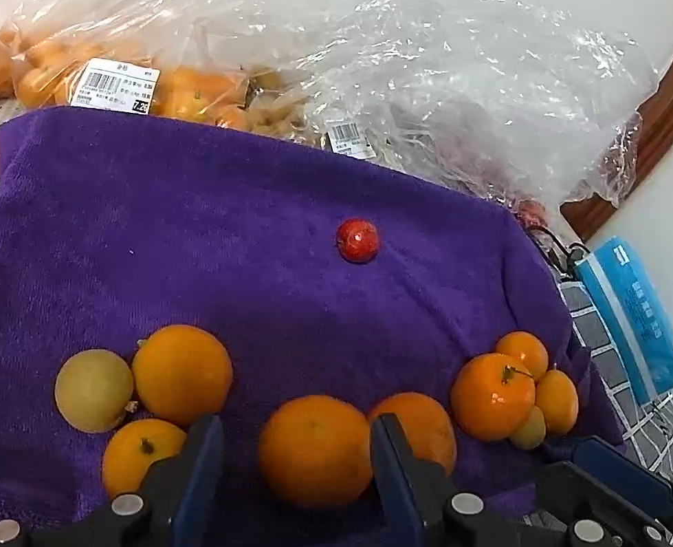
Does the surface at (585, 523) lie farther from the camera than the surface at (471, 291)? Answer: No.
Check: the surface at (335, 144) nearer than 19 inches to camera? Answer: Yes.
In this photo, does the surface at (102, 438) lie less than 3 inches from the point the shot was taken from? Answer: No.
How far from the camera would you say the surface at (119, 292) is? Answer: Approx. 6.1 inches.
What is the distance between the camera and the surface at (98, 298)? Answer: Approx. 5.8 inches.
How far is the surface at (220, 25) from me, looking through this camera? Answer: Approx. 9.3 inches.
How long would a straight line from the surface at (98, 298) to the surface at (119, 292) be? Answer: Approx. 0.4 inches.
